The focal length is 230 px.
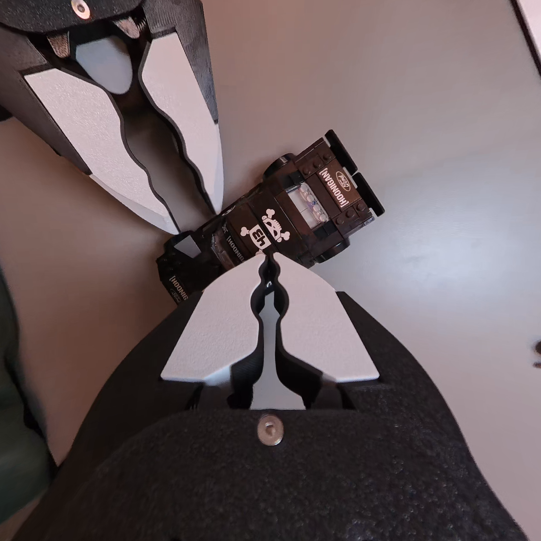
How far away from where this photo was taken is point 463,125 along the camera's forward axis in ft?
0.532

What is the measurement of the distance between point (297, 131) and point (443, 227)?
0.133 meters

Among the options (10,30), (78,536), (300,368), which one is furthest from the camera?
(10,30)

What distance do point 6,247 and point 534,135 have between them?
1.441 feet

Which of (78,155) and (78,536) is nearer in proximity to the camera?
(78,536)

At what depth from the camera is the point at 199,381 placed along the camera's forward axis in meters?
0.063

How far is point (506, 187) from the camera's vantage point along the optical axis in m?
0.164

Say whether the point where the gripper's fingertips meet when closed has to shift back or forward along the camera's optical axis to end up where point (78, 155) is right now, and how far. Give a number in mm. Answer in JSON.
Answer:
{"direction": "back", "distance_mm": 31}

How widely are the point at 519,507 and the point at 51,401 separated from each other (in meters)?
0.437

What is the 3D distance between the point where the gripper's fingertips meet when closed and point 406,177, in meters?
0.122

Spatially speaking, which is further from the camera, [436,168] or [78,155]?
[436,168]

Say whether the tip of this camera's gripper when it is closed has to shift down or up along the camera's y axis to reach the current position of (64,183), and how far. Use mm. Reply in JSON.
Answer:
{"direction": "up", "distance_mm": 68}

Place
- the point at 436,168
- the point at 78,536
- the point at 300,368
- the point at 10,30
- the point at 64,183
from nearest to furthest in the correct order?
the point at 78,536 < the point at 300,368 < the point at 10,30 < the point at 436,168 < the point at 64,183

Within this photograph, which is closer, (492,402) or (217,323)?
(217,323)

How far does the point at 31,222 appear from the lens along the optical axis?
0.675 ft

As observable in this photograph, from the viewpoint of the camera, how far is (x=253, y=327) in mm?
80

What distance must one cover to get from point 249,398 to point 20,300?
0.779 feet

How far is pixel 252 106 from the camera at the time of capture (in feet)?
0.575

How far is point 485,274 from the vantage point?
172mm

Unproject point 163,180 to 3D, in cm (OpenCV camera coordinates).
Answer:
(-9.0, -7.5, 18.9)

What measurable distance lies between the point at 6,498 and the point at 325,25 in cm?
47.1

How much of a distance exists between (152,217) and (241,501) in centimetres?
14.5

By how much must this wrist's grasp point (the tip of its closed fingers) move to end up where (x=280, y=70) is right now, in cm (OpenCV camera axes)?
(0.8, -14.2, 2.6)

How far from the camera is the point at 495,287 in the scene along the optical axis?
0.173 metres

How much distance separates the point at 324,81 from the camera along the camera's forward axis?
0.551 ft

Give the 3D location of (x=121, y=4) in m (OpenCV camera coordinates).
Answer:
(-0.063, -0.113, 0.097)

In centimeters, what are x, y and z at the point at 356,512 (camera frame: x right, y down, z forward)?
(1.5, 4.2, 3.9)
